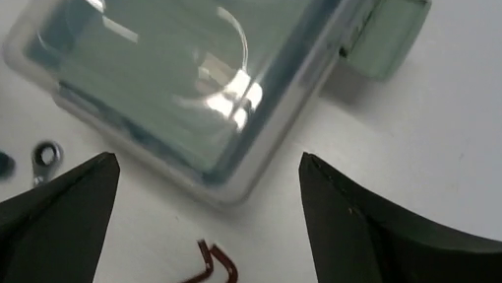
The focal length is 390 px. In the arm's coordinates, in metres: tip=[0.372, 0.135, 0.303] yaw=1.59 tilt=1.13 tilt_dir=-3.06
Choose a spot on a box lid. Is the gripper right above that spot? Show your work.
Box lid: pixel (216, 15)
Where the gripper would land: (235, 183)
Gap right in the image ~ -0.009 m
Gap up in the image ~ 0.101 m
Image right, in the arm's axes = (cos(yaw), sin(yaw)) = (cos(1.59), sin(1.59)) = (-0.019, 1.000)
Image up, in the arm's axes = (-sin(yaw), cos(yaw)) = (-1.000, -0.019)
Move = gap right * image right + gap up * image up = -0.009 * (-0.019, 1.000) + 0.101 * (-1.000, -0.019) = (-0.101, -0.011) m
Goal = tip + move = (0.372, 0.135) + (-0.101, -0.011) = (0.271, 0.124) m
Distance to move = sqrt((-0.101)**2 + (-0.011)**2) = 0.102 m
Lined up (within 0.02 m)? 0.102 >= 0.02, so no
